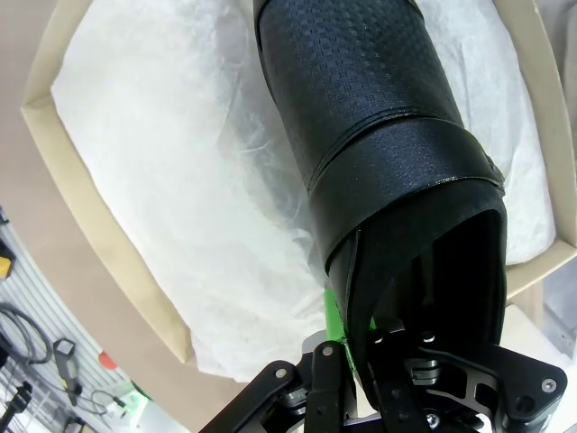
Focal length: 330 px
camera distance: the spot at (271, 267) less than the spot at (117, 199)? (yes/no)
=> yes
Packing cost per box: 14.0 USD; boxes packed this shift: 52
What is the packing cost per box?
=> 14.0 USD
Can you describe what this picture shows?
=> A black robotic gripper is at a black, textured item with a strap across it, above an open box lined with white paper, with cables and other equipment off to the side.
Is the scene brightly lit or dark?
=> Brightly lit
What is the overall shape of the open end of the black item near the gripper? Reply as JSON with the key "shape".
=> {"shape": "rounded"}
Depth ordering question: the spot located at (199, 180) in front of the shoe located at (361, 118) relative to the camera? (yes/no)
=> no
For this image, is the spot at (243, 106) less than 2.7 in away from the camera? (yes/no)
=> no
